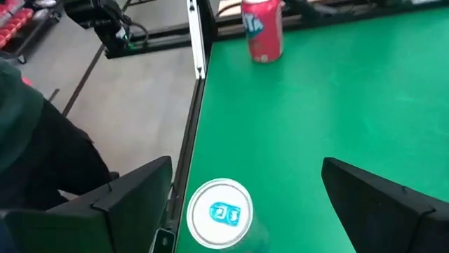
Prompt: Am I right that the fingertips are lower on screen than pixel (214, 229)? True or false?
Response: False.

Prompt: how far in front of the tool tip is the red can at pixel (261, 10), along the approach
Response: Around 29.5 cm.

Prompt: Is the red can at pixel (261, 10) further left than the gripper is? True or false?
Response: False.

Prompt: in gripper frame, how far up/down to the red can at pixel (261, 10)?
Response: Up by 10.1 cm.

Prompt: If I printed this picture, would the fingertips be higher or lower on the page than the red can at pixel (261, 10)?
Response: Lower.

